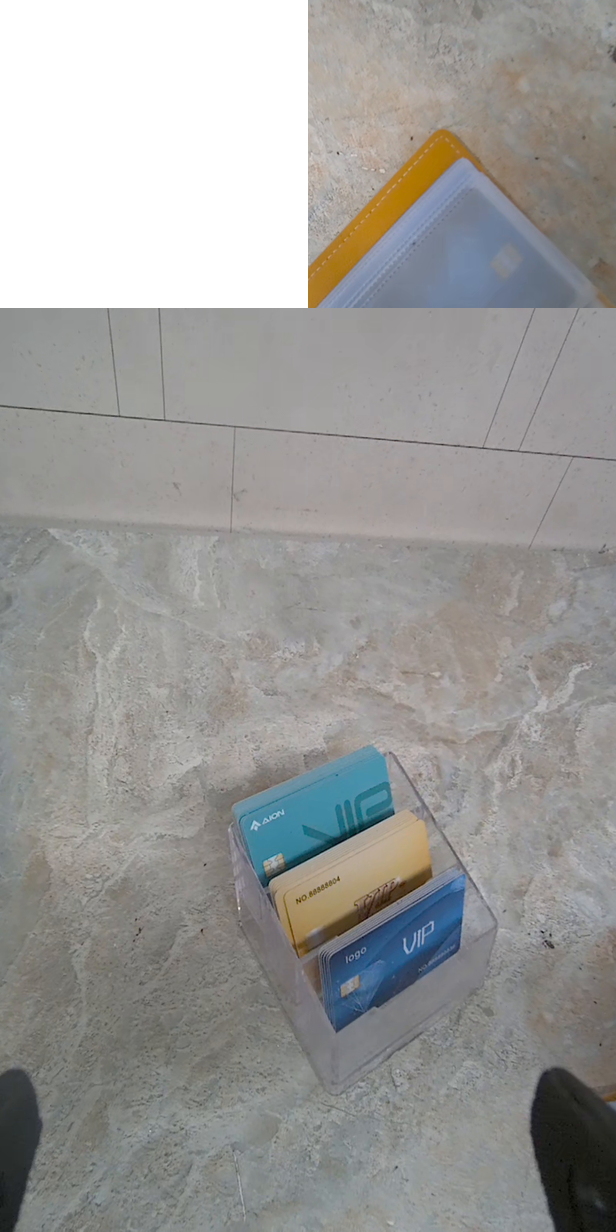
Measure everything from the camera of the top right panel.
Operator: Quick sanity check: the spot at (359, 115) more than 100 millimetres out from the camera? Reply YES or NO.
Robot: YES
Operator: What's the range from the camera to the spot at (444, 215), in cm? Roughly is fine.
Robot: Estimated at 13 centimetres.
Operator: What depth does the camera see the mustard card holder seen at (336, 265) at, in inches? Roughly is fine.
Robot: It's roughly 5 inches from the lens.
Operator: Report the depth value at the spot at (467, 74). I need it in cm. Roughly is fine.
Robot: Roughly 15 centimetres.
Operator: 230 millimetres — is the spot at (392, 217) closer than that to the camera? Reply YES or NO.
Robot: YES
